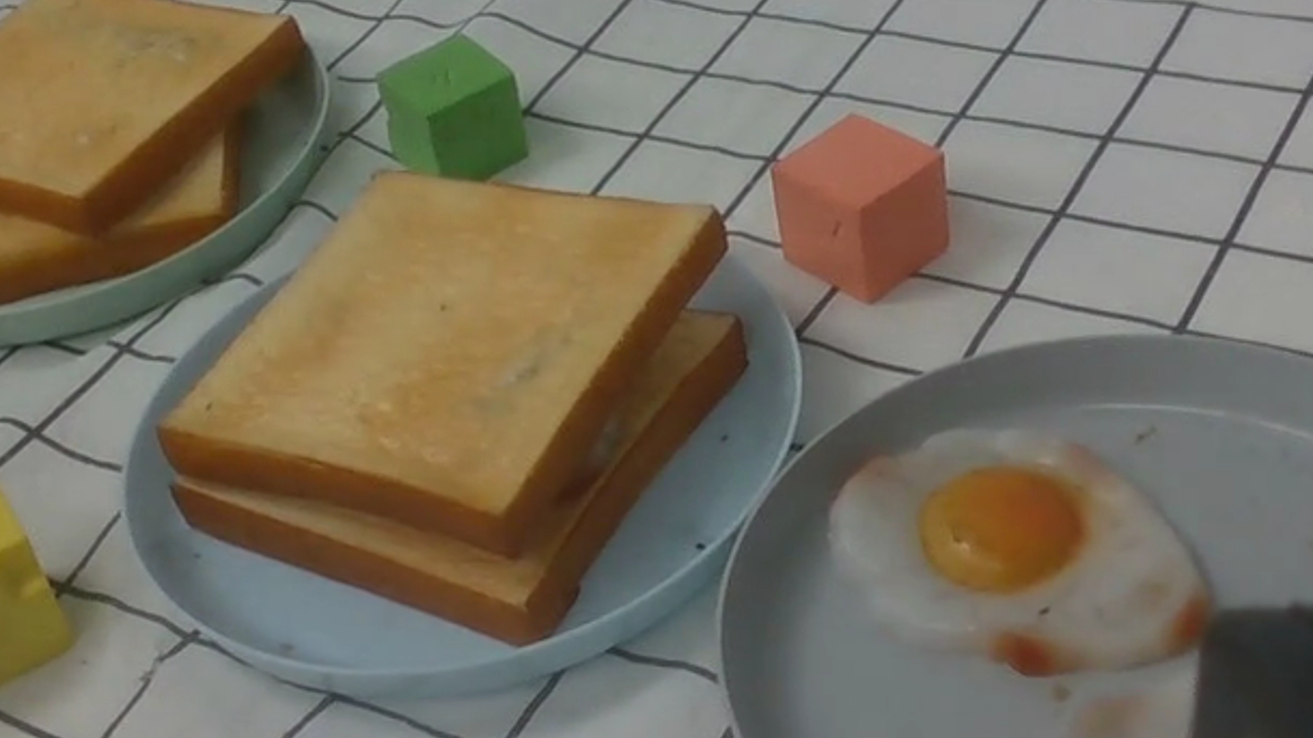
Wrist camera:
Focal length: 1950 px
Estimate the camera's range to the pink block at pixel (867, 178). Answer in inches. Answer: 21.9 in
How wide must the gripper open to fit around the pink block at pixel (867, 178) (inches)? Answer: 2.1 in
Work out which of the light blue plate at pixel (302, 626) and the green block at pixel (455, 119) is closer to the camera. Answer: the light blue plate
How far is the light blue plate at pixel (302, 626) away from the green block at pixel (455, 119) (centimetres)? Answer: 19.8 cm
